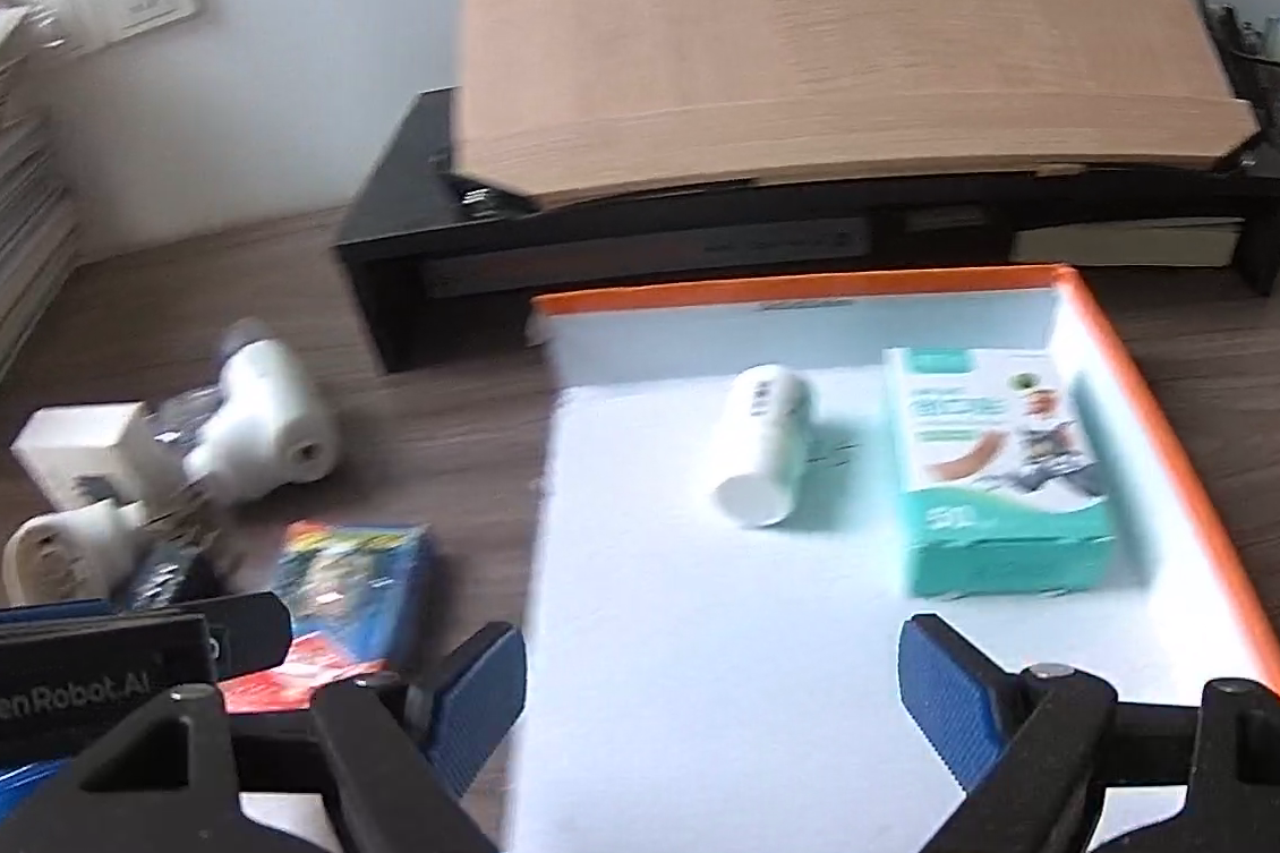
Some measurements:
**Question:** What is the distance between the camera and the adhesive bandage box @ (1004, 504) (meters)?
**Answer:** 0.265 m

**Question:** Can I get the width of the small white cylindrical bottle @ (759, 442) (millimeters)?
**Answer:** 35 mm

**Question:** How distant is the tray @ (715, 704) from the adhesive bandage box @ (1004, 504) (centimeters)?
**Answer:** 11.3 cm

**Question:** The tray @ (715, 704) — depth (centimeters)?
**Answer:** 25.7 cm

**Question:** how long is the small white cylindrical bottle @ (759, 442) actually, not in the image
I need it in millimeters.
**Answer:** 62 mm

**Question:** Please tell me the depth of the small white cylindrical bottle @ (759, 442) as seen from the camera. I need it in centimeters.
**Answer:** 29.5 cm

